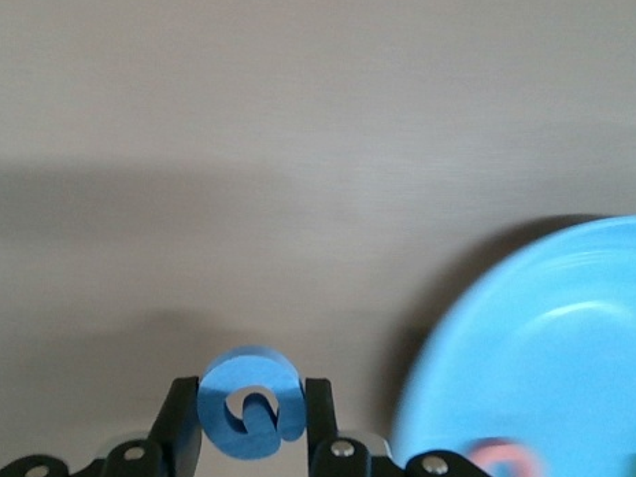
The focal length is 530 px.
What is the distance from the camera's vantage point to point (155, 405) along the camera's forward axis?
0.220 meters

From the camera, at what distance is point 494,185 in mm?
235

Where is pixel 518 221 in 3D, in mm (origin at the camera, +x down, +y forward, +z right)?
(-8, 237, 88)

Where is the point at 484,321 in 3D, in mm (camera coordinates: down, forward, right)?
(35, 228, 69)

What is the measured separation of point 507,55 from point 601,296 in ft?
0.369

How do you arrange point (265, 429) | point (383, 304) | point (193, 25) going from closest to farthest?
point (265, 429)
point (193, 25)
point (383, 304)

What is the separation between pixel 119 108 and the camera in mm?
208

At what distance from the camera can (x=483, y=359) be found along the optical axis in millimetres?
233

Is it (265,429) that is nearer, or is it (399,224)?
(265,429)

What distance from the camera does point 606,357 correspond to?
243 millimetres

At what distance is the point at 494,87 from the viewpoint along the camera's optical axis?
232 millimetres

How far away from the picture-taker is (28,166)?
0.671ft

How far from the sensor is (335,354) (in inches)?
9.02

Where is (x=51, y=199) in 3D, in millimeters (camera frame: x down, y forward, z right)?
(-16, 207, -108)

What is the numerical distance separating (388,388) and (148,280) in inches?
4.41

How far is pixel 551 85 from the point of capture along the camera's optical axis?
236 millimetres

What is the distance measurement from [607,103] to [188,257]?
0.643ft

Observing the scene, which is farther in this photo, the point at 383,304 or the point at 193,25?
the point at 383,304

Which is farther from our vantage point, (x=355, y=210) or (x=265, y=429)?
(x=355, y=210)

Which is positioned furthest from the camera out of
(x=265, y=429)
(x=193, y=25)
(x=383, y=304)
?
(x=383, y=304)

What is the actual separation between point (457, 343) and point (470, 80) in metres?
0.112

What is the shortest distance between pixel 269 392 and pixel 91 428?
7.6 cm

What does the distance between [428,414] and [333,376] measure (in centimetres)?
4.2
